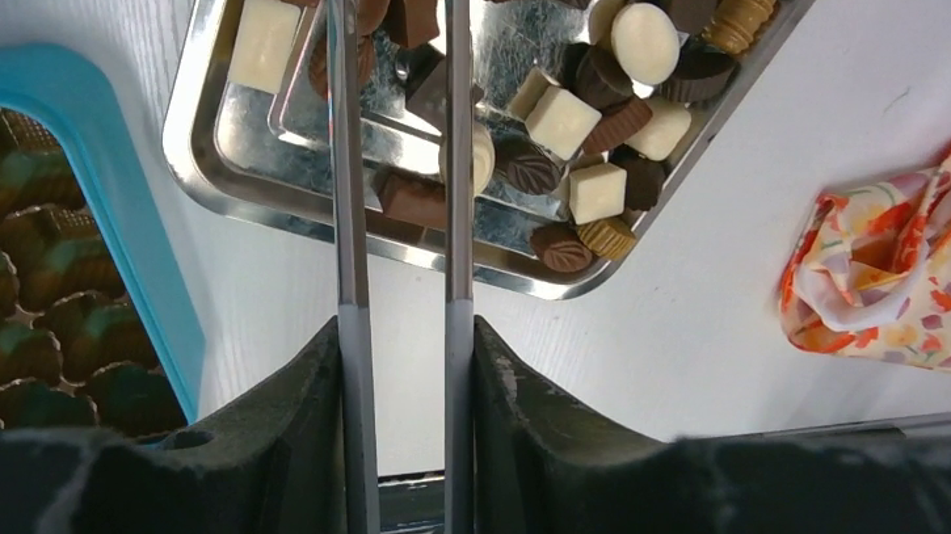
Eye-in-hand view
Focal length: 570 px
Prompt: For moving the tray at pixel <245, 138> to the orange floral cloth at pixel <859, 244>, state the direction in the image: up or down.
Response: down

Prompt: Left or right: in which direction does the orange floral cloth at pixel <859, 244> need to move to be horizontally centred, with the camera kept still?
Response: left

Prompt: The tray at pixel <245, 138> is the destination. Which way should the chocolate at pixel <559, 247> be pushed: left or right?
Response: left

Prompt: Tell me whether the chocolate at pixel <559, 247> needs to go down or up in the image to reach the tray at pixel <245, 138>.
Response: up

